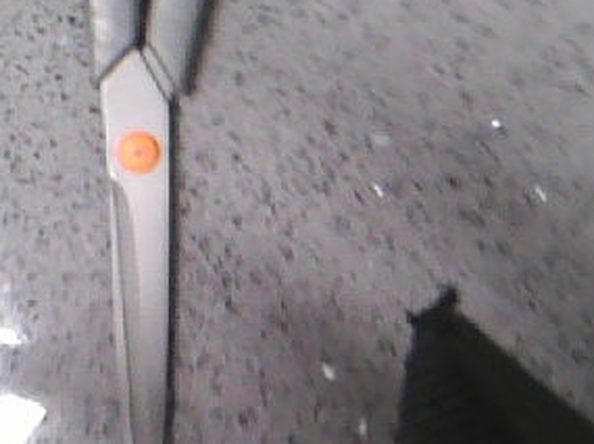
What's the depth of the spot at pixel [7, 199] in this frame? [millimeters] Reply in plain English. The camera is separated from the spot at pixel [7, 199] by 236 mm.
What's the depth of the spot at pixel [459, 157] in this frame? [millimeters] Reply in plain English. The camera is separated from the spot at pixel [459, 157] by 247 mm.
What's the depth of the spot at pixel [369, 32] in this frame? [millimeters] Reply in plain English. The camera is separated from the spot at pixel [369, 32] by 246 mm.
What's the depth of the spot at pixel [67, 165] in this frame? [millimeters] Reply in plain English. The camera is separated from the spot at pixel [67, 165] by 238 mm.
What's the depth of the spot at pixel [476, 80] in this frame? [millimeters] Reply in plain English. The camera is separated from the spot at pixel [476, 80] by 249 mm.
What's the depth of the spot at pixel [463, 307] in this frame? [millimeters] Reply in plain English. The camera is separated from the spot at pixel [463, 307] by 246 mm.
I need the actual distance from the spot at pixel [67, 165] to the spot at pixel [476, 80], not the on-screen one. [millimeters] Reply in plain English. A straight line from the spot at pixel [67, 165] to the spot at pixel [476, 80] would be 100 mm long.
Work out how far the spot at pixel [369, 32] is from the spot at pixel [592, 128]. [millimeters] Reply in plain English. The distance separating the spot at pixel [369, 32] and the spot at pixel [592, 128] is roughly 57 mm.
